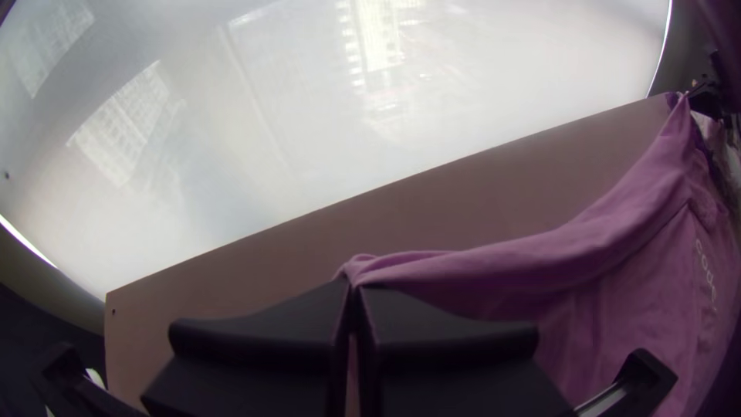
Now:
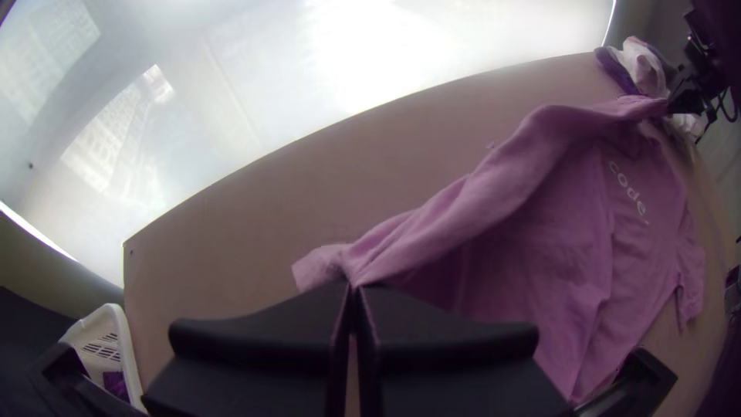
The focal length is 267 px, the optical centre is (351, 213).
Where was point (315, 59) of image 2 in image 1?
[373, 74]
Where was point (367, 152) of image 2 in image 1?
[463, 235]
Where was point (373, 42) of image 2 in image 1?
[449, 60]
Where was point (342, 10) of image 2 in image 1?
[415, 10]
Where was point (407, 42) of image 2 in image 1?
[486, 66]
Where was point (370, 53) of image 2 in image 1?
[443, 75]
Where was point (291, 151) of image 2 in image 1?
[341, 218]
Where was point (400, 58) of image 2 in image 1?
[477, 85]
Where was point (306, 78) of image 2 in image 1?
[359, 99]
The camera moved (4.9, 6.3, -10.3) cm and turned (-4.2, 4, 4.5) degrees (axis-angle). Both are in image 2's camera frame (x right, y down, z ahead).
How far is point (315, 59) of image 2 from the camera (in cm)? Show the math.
Same point in image 1: (373, 74)
Lens distortion: too large to triangulate
Estimated depth ≈ 36.2 cm
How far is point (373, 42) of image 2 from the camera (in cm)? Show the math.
Same point in image 1: (449, 60)
Lens distortion: too large to triangulate
Estimated depth ≈ 36.8 cm
